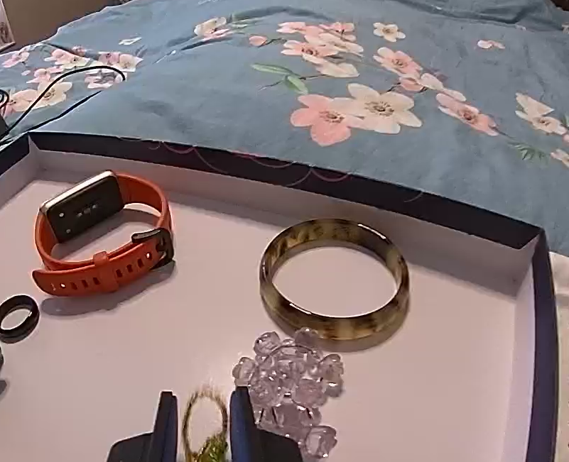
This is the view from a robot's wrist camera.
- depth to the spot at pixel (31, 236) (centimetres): 21
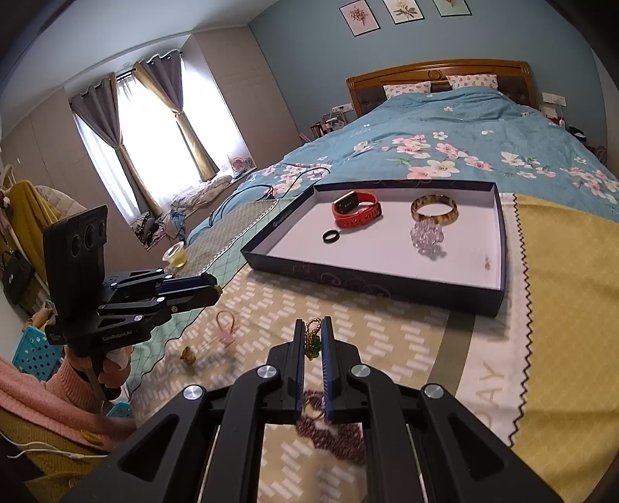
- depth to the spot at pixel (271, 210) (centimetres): 47
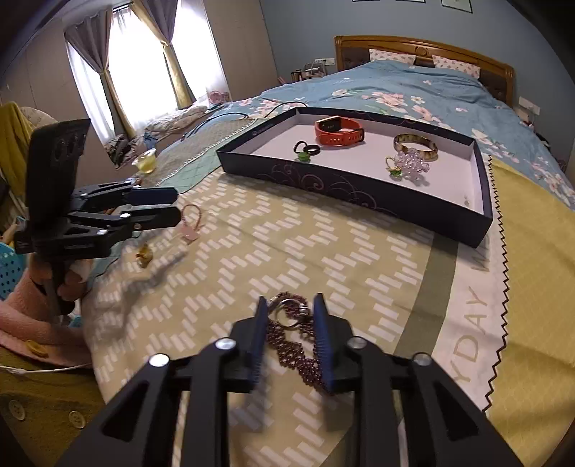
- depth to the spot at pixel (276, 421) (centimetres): 9
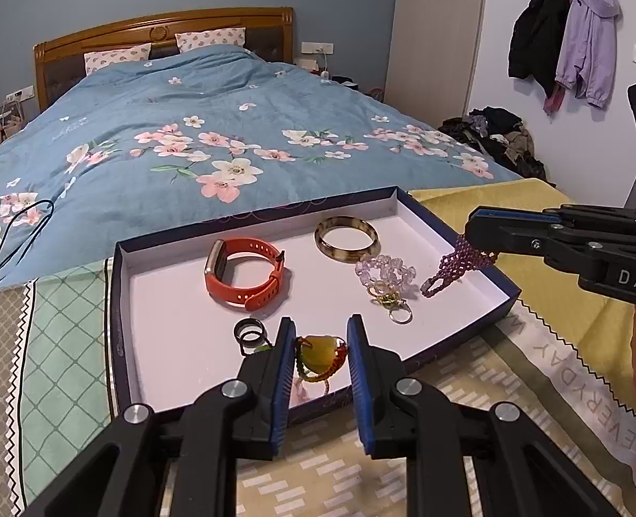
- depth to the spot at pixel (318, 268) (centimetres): 29
